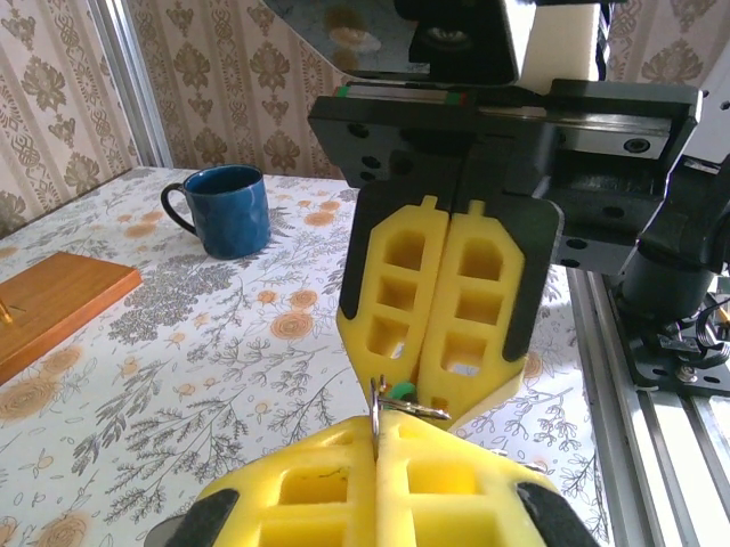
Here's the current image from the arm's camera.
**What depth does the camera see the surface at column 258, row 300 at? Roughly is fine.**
Close to 45 cm.

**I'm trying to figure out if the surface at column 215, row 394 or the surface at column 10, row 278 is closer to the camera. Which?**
That would be the surface at column 215, row 394.

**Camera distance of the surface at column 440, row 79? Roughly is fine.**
Looks like 12 cm.

